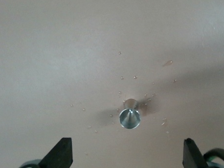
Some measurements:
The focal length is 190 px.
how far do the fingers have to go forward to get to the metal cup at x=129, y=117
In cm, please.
27.1 cm

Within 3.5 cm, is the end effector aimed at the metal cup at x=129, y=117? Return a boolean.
false

